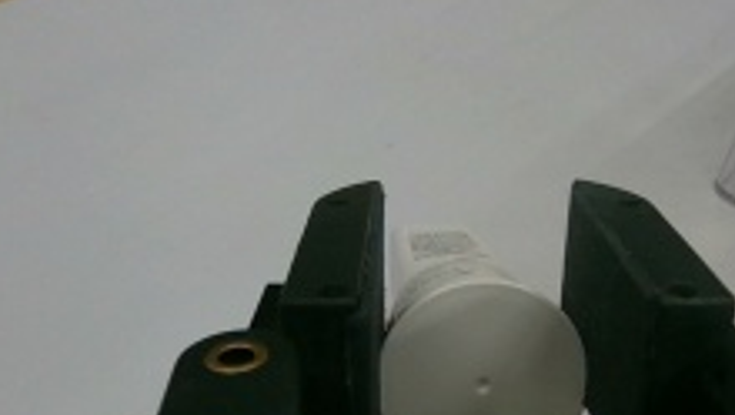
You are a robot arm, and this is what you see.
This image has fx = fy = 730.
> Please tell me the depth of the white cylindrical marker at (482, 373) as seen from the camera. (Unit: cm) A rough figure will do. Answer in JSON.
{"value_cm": 9}
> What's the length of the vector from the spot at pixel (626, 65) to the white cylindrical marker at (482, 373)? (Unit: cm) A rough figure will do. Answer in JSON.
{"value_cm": 31}
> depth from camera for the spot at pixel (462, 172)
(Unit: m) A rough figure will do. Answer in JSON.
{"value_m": 0.31}
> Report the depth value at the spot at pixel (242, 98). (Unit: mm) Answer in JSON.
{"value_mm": 346}
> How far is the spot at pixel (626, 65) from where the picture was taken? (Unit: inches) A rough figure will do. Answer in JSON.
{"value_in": 14}
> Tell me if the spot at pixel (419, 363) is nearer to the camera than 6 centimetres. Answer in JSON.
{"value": false}
